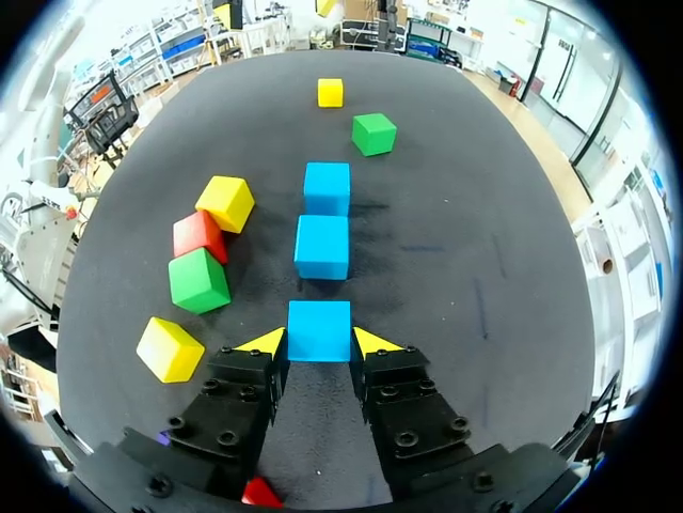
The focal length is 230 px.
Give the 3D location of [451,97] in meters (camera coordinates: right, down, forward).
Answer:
(0.214, -0.258, 0.277)

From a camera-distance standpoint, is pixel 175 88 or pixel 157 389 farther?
pixel 175 88

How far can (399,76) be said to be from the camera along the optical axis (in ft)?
1.003

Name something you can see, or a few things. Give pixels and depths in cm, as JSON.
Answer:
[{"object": "blue cube", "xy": [318, 330], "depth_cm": 10.2}, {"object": "worktop", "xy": [448, 268], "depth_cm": 15.0}]

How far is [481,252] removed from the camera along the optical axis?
0.154 metres

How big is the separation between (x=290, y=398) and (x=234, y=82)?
473 millimetres

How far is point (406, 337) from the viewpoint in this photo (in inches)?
5.13

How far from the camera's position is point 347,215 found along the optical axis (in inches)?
6.43

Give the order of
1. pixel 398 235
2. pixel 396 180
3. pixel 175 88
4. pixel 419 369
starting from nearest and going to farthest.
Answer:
pixel 419 369
pixel 398 235
pixel 396 180
pixel 175 88

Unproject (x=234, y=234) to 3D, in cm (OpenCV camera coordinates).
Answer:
(-7.2, -1.1, 16.7)

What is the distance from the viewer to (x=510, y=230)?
163 mm

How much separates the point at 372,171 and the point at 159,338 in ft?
0.687

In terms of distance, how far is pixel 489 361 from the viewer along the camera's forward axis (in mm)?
116

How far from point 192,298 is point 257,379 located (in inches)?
3.07

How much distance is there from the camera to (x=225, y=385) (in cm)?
6.0

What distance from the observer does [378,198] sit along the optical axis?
7.03 inches

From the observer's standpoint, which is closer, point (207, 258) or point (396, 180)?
point (207, 258)

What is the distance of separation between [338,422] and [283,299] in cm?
8.9
